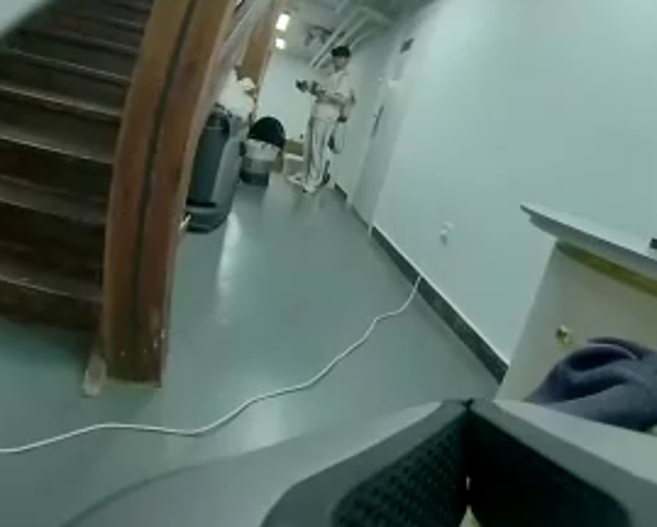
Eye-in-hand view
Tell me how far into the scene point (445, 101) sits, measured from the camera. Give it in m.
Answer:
2.184
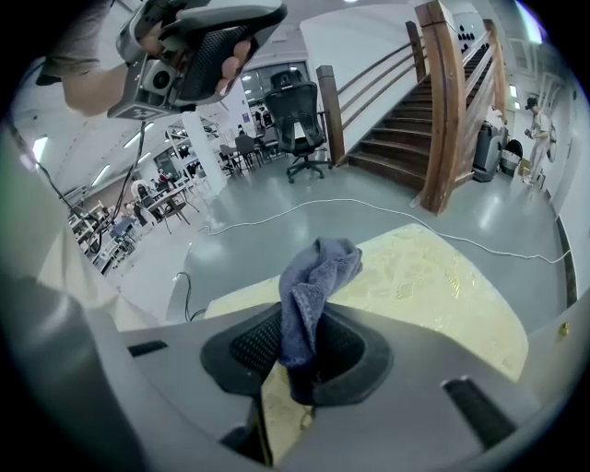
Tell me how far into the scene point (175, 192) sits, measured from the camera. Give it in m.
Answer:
2.041
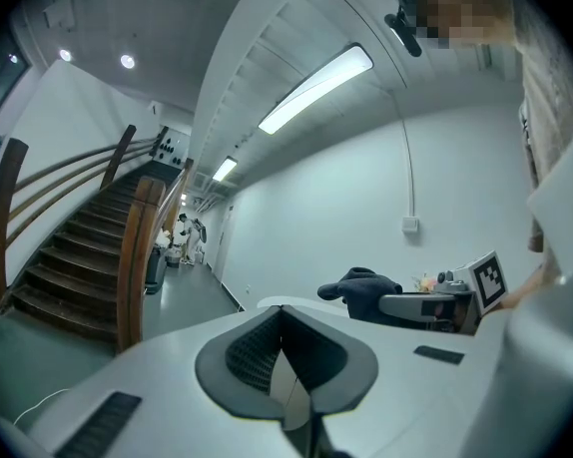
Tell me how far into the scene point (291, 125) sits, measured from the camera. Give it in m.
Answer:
1.733
